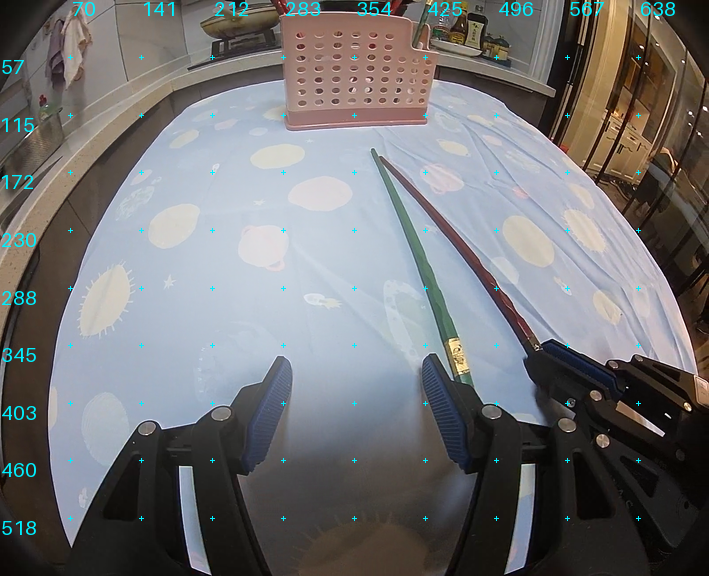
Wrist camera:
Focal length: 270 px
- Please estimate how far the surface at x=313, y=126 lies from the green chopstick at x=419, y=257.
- Looks like 0.219 meters.
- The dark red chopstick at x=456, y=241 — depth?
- I'd say 0.179 meters.
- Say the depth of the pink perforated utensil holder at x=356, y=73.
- The depth is 0.234 meters.
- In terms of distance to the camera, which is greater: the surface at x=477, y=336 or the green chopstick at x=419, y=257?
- The green chopstick at x=419, y=257 is further away.
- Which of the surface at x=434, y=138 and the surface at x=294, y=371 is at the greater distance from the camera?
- Farther: the surface at x=434, y=138
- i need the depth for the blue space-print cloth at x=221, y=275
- It's about 0.157 meters away.
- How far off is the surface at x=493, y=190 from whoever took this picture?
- It's about 0.225 meters away.
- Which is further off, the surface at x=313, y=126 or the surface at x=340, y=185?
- It would be the surface at x=313, y=126.
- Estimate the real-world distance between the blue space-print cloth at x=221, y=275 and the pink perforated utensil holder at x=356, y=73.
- Somewhere around 0.257 meters.
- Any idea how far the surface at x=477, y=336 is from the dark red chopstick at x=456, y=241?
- ~0.071 meters
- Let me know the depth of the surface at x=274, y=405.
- The camera is 0.094 meters from the surface at x=274, y=405.
